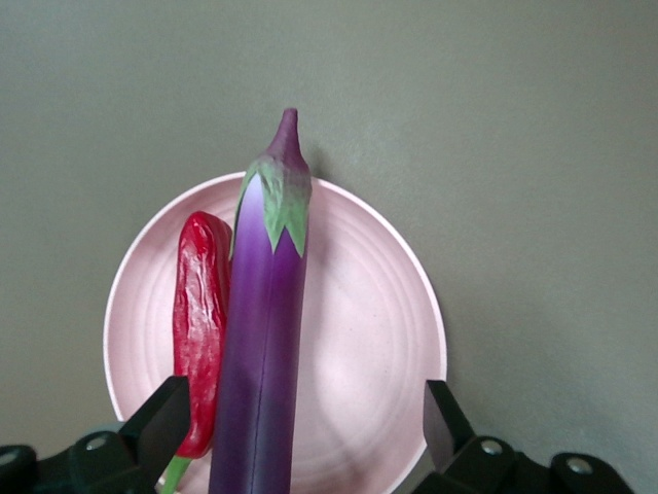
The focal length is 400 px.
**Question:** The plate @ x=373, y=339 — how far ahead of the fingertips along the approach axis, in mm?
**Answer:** roughly 63 mm

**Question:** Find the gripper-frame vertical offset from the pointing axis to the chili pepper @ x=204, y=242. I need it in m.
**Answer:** 0.062 m up

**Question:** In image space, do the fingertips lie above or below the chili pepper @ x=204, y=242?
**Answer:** below

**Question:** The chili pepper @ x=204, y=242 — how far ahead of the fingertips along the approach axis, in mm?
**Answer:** roughly 62 mm

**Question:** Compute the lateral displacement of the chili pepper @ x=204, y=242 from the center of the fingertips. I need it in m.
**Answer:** 0.061 m left

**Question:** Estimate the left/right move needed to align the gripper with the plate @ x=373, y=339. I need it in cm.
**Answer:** 3.4 cm right

